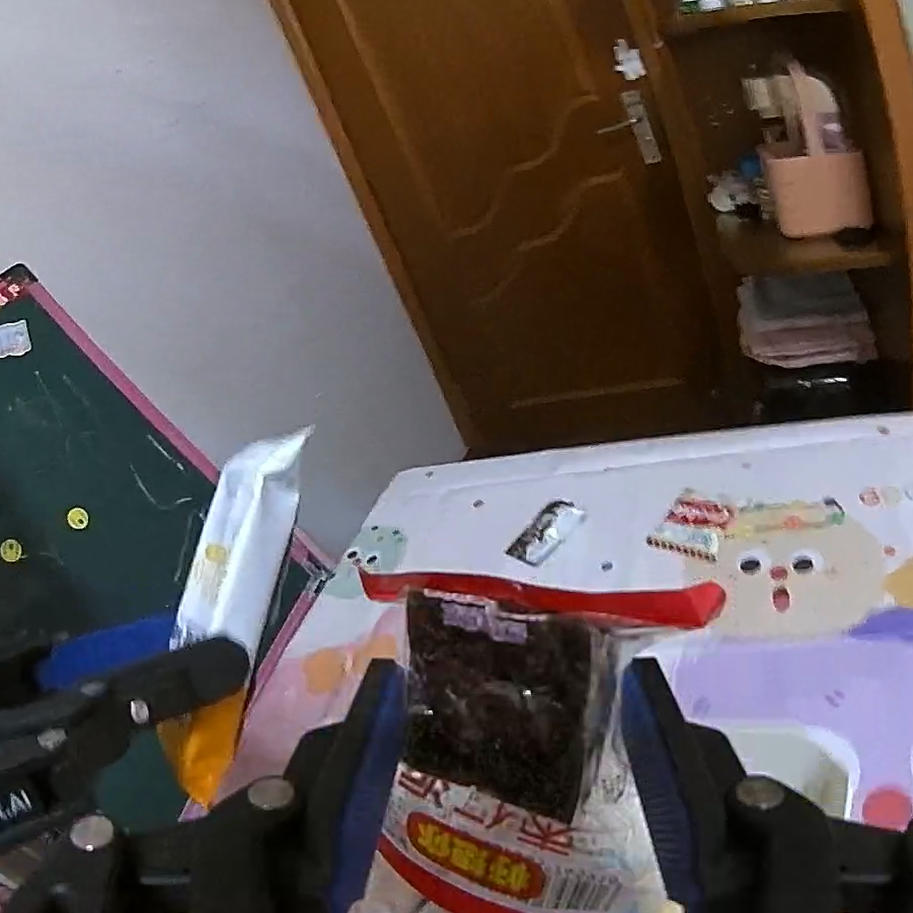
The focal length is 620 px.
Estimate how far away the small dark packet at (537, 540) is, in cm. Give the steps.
Physical span ≈ 8.4 cm
Opposite edges: (517, 561), (575, 503)
Span in the image = √((575 - 517)² + (561 - 503)²) = 82 px
Distance from the camera = focal length × physical span / span in the image = 620 × 8.4 / 82 = 63.5 cm
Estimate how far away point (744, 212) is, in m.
1.111
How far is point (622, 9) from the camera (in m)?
1.055
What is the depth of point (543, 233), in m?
1.506
